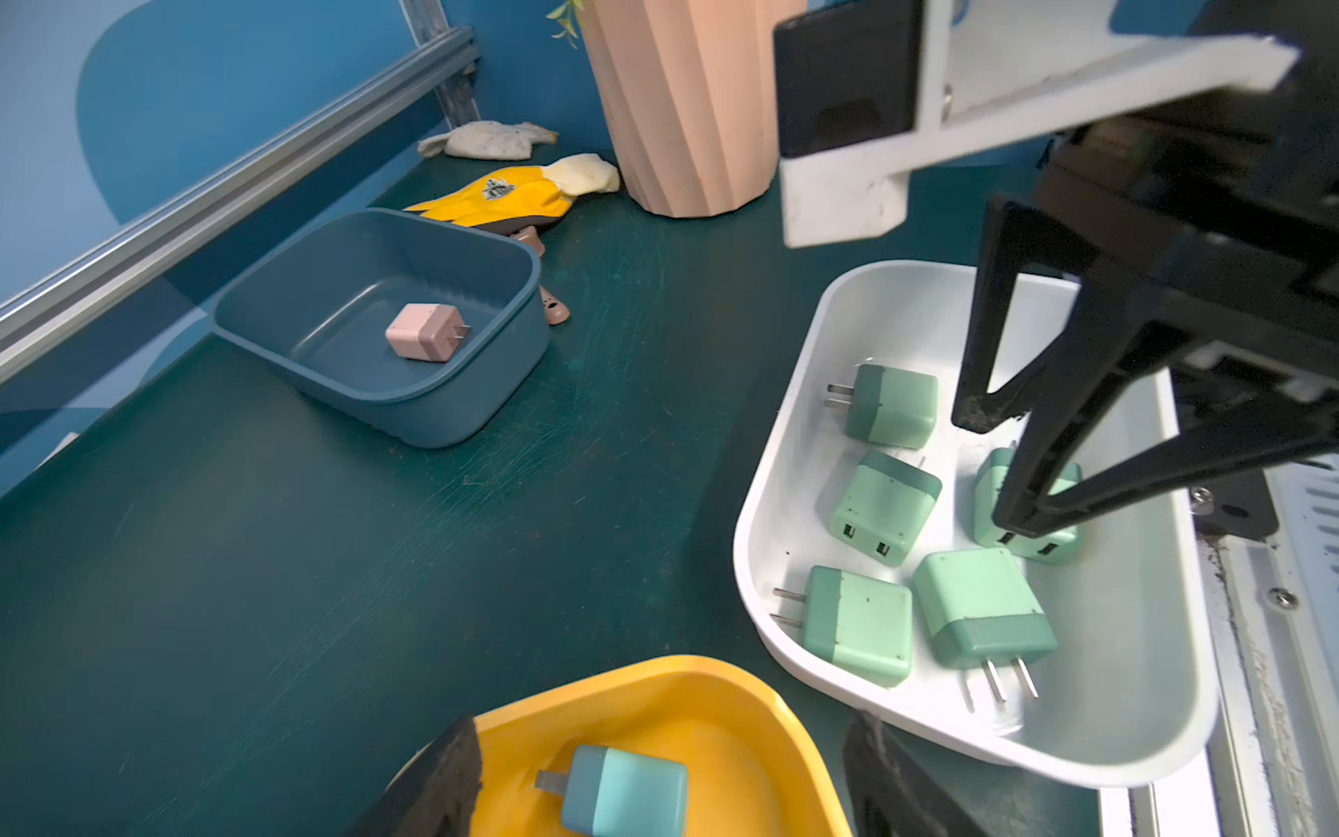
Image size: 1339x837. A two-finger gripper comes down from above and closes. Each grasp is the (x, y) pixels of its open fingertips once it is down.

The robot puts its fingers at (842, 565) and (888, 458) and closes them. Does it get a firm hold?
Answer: Yes

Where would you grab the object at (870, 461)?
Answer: [[826, 485], [938, 548]]

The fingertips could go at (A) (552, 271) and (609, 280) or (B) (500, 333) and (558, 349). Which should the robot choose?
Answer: B

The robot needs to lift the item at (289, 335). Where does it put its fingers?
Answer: [[307, 430], [360, 379]]

